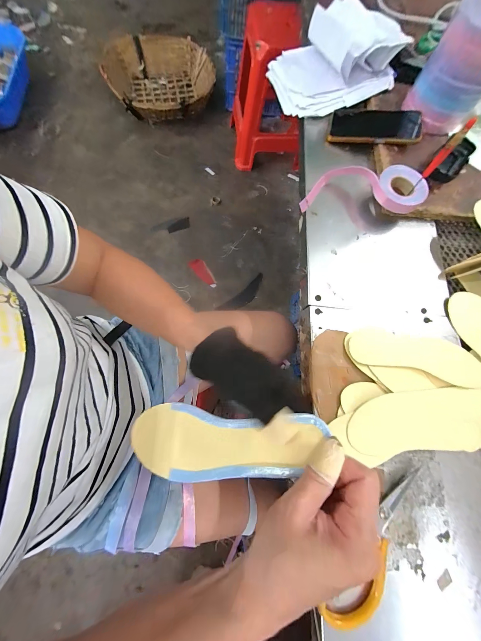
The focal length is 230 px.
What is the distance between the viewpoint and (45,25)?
1541 mm

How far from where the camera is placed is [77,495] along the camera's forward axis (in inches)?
10.71

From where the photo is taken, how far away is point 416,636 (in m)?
0.253

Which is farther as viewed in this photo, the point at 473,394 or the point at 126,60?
the point at 126,60

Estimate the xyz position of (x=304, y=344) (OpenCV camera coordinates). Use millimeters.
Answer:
(101, 37, 363)

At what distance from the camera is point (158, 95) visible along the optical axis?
145.6 cm

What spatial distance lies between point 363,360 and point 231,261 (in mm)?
944

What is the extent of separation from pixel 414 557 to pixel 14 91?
2.363 metres

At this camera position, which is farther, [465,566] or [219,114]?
[219,114]

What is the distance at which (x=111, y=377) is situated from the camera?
12.40 inches

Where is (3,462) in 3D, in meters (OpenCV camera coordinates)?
(-0.147, 0.088, 0.145)

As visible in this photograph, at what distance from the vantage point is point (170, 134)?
59.36 inches

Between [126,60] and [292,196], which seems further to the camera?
[126,60]

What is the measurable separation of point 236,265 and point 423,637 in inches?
44.59

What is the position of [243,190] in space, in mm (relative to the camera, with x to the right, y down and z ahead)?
(22, -739, 1319)

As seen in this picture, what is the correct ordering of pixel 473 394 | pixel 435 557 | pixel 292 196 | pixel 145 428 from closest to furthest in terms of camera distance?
pixel 145 428
pixel 435 557
pixel 473 394
pixel 292 196

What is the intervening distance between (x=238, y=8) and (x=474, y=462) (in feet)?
6.198

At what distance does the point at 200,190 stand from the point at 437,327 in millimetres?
1429

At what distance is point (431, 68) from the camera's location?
398 millimetres

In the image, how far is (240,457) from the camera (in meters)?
0.200

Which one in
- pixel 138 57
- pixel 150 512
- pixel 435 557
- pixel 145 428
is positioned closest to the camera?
pixel 145 428

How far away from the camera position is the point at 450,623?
255mm

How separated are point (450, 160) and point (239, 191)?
1.067 metres
